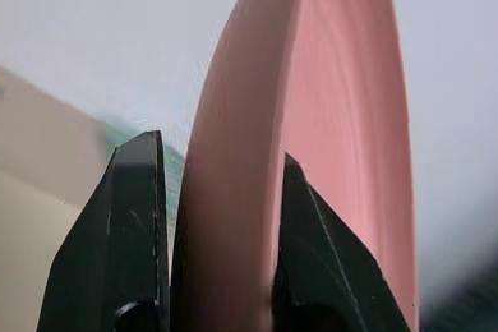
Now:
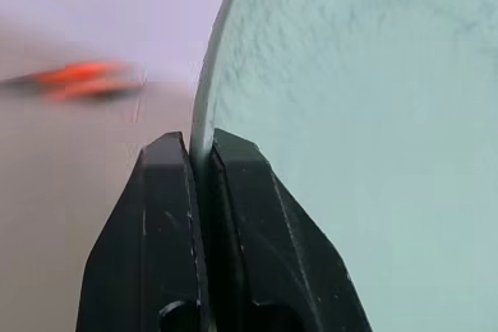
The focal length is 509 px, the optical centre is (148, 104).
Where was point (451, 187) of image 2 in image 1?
hidden
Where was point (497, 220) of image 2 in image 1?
hidden
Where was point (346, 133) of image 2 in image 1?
hidden
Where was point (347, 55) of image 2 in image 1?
hidden
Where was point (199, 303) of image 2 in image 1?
on the gripper
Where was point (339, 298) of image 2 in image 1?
on the gripper
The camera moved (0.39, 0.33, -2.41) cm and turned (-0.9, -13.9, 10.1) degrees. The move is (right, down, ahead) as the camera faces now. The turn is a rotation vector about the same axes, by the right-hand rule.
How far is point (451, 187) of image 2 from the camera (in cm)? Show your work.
Same point in image 1: hidden, so can't triangulate
Depth by eye ≈ 15.1 cm
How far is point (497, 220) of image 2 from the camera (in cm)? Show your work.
Same point in image 1: hidden, so can't triangulate
Depth by eye ≈ 16.0 cm
